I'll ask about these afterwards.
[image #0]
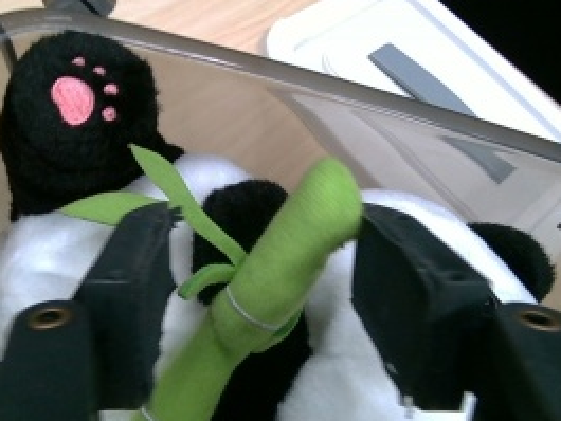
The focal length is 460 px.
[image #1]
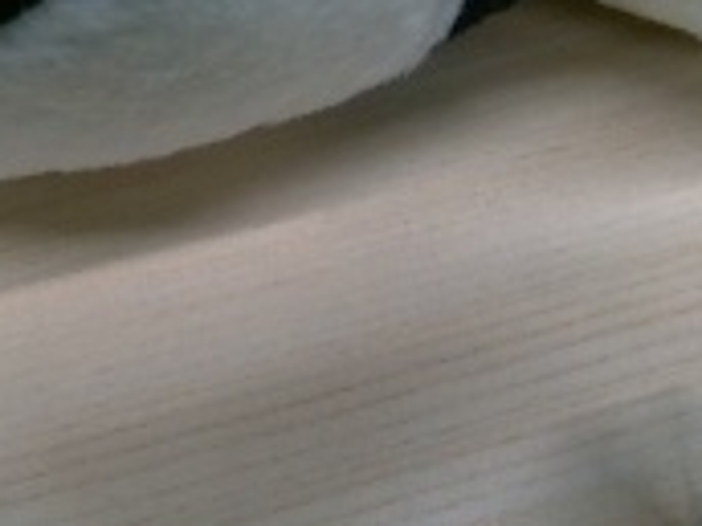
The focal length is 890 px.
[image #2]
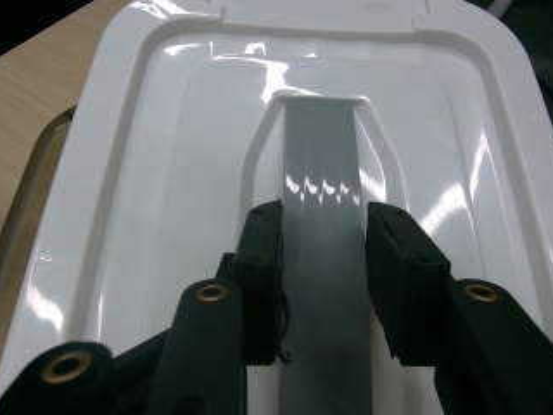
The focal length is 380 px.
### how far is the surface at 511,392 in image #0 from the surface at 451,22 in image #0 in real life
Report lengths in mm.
378 mm.

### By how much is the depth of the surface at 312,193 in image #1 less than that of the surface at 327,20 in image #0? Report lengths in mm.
224 mm.

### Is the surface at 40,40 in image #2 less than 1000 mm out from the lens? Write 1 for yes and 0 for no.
1

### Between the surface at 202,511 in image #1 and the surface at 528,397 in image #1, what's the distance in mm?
42 mm.

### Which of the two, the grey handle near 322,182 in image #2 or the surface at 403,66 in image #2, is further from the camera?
The surface at 403,66 in image #2.

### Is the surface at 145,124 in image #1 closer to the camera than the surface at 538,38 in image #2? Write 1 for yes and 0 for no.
1

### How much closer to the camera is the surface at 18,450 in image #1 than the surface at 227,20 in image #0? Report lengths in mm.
231 mm.

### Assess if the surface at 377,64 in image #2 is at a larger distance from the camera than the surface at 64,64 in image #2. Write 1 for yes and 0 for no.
0

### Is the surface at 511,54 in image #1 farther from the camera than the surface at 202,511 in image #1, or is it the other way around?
The surface at 511,54 in image #1.

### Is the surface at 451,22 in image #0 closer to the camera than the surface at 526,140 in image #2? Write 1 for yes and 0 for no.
0

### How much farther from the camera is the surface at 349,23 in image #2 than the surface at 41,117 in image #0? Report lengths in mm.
38 mm.

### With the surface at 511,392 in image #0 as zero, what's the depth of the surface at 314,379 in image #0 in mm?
61 mm.

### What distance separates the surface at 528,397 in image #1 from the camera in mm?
112 mm.

